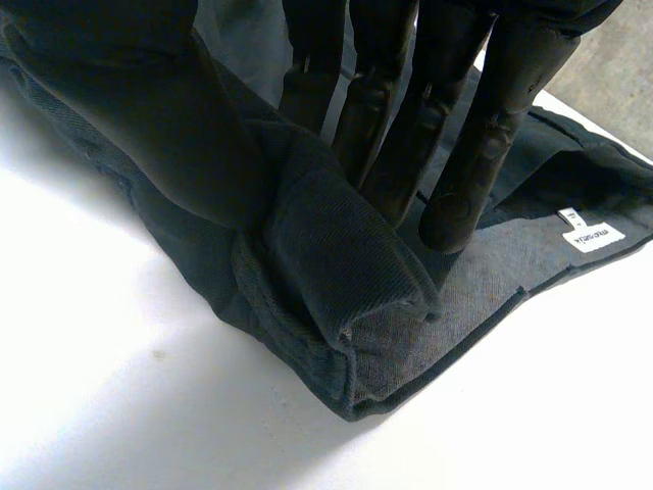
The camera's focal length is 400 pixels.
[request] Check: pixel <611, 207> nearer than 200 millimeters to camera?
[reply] nope
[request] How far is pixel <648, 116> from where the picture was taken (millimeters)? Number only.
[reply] 575
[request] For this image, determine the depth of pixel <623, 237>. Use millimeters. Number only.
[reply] 269
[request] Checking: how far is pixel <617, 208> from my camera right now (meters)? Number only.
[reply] 0.296
